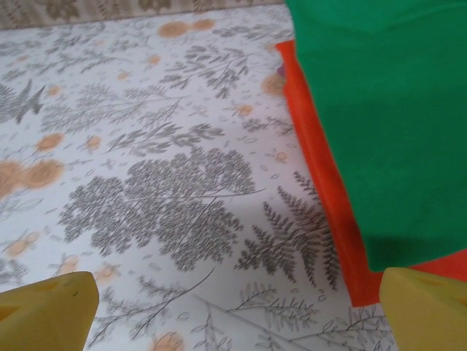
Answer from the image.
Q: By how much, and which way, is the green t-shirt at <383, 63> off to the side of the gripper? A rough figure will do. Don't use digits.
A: Right: nine centimetres.
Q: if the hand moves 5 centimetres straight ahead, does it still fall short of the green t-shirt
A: Yes.
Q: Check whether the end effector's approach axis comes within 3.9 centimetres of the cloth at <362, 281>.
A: No.
